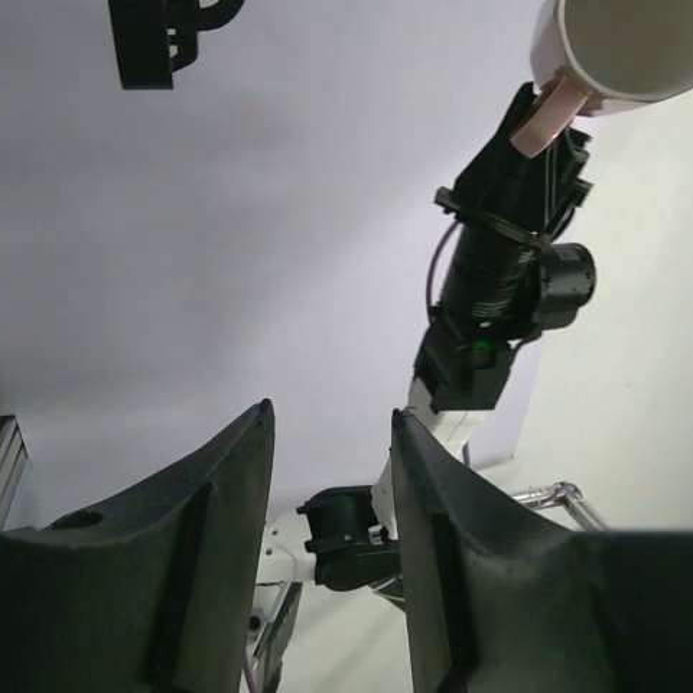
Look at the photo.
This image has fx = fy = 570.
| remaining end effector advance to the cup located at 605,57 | 19.2 cm |
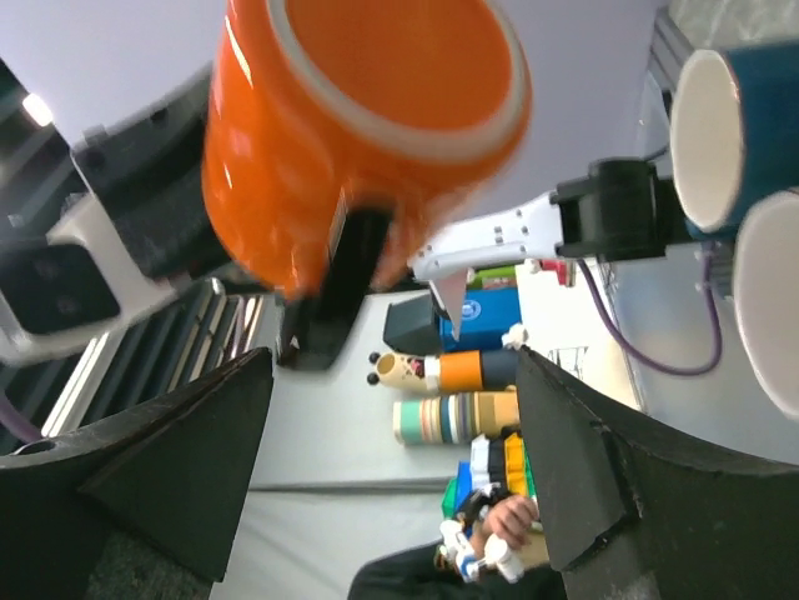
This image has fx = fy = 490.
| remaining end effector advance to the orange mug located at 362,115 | 2.0 cm |
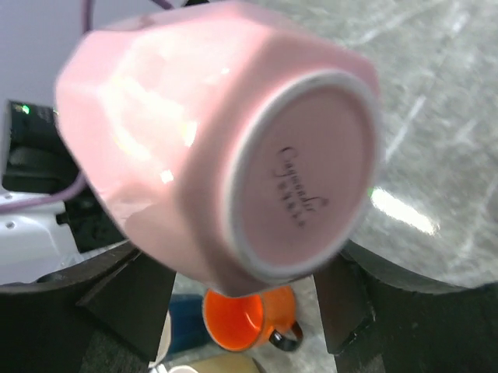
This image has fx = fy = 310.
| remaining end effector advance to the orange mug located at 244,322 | 3.2 cm |
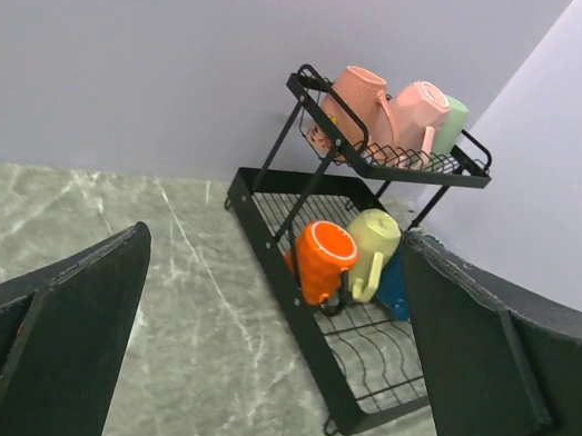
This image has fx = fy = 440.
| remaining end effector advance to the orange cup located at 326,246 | 22.1 cm |
